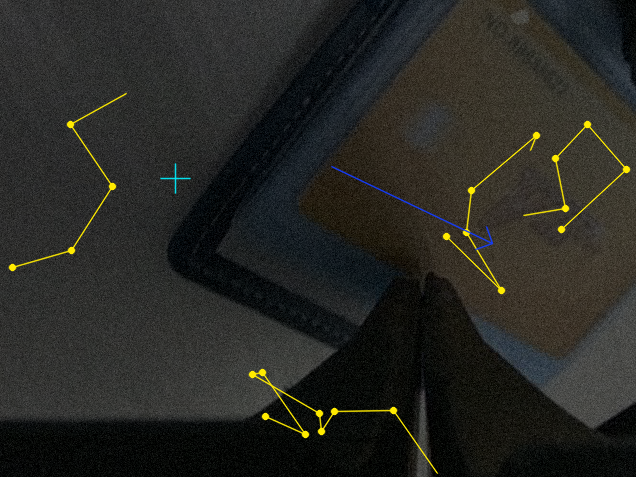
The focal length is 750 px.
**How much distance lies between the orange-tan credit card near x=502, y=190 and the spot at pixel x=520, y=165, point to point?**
about 0.6 cm

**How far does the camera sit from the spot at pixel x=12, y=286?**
about 13.2 cm

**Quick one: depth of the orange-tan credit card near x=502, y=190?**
about 13.6 cm

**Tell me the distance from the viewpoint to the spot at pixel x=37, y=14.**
about 11.3 cm

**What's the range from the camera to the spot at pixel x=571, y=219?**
about 14.5 cm

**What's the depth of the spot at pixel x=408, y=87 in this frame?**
about 12.8 cm

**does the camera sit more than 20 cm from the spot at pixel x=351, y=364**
no

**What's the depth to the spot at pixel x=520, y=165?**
about 13.5 cm

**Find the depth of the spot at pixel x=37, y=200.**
about 12.6 cm

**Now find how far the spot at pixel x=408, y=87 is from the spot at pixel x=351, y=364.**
about 5.3 cm

